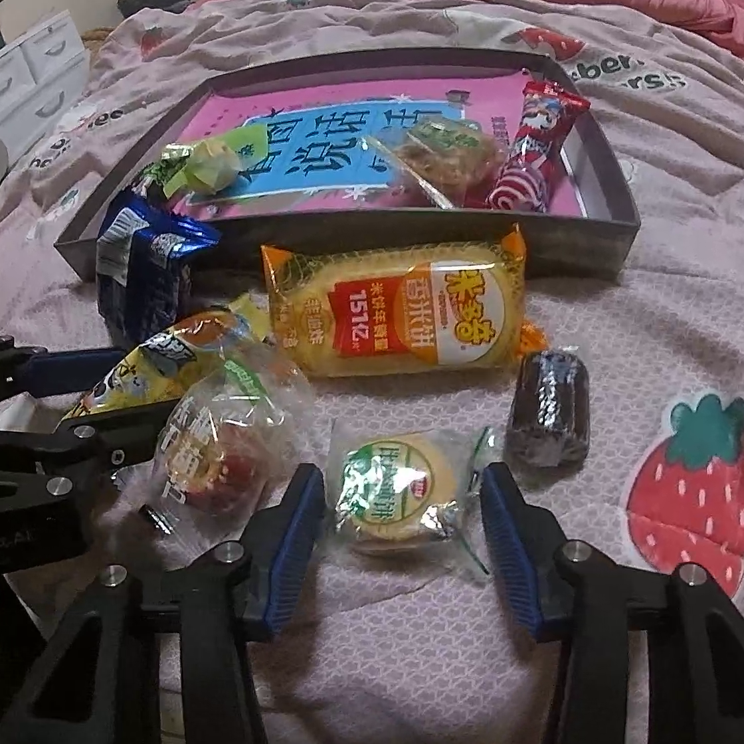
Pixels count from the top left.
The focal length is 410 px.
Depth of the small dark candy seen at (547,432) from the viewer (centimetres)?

Depth: 11.1 cm.

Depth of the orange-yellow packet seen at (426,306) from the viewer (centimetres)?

Depth: 13.2 cm.

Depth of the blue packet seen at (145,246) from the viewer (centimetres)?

Depth: 13.1 cm.

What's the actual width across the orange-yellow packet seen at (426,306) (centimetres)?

About 4.3 cm across.

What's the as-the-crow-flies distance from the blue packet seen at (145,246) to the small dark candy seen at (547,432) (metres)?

0.158 m or so.

